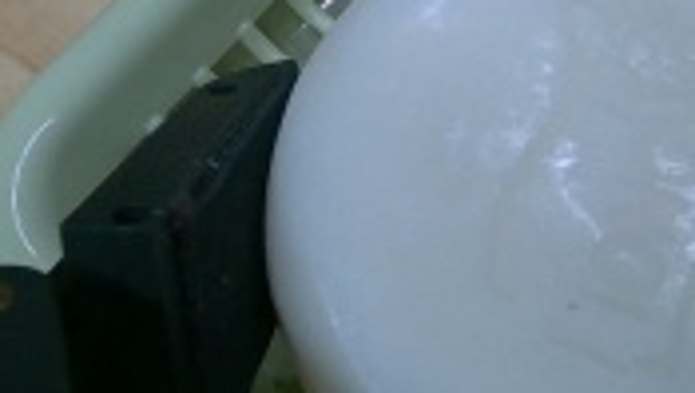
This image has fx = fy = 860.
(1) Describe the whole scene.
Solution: A smooth, glossy, whitish object fills much of the right side, with a black gripper part close against its left edge. Behind them is a pale green basket with a slatted side, and a light brown surface shows in the top left corner. The picture is slightly blurry.
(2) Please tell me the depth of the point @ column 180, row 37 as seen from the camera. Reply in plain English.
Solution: Close to 11.7 cm.
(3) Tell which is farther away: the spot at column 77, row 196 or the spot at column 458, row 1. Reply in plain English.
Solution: My answer is the spot at column 77, row 196.
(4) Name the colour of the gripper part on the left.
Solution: Black.
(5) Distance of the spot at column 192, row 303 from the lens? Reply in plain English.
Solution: I'd say 7.4 cm.
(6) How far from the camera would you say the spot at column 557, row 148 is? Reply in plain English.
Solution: It's about 6.9 cm away.
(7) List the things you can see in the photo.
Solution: A large shiny whitish object, a black gripper part and a pale green basket with slatted sides are in view.
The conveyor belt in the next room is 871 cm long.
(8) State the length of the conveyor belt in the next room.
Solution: The conveyor belt in the next room is 871 cm long.
